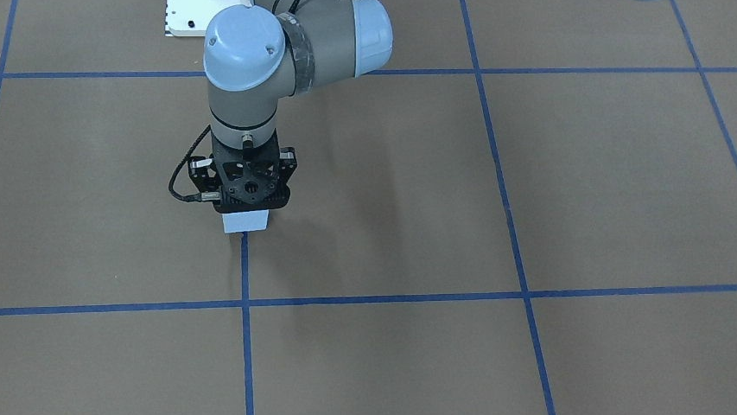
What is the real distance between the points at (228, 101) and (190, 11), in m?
0.511
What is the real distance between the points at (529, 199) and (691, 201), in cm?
26.0
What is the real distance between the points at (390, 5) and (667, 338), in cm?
70.1
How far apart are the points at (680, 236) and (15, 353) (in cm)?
98.5
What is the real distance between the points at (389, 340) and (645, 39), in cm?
74.9
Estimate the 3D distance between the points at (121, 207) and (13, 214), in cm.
15.7
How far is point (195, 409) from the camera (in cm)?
77.6
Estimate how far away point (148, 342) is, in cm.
80.6
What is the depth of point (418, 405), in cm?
78.7
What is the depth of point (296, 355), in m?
0.808
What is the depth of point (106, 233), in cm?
87.0
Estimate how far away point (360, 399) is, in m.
0.787
